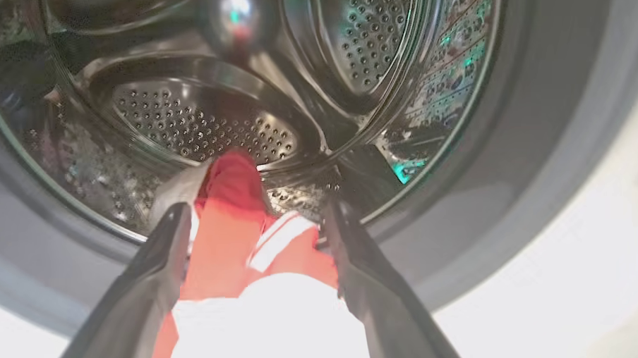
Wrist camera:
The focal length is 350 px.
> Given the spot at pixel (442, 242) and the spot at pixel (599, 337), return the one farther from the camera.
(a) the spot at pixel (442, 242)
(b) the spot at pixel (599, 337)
b
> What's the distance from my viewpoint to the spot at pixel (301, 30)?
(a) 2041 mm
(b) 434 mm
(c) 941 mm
b
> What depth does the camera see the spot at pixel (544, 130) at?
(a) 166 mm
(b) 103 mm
a
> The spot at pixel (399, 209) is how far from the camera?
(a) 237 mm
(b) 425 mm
a
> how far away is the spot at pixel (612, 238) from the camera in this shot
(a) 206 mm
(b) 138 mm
a
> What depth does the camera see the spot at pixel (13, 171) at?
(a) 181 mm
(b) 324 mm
a
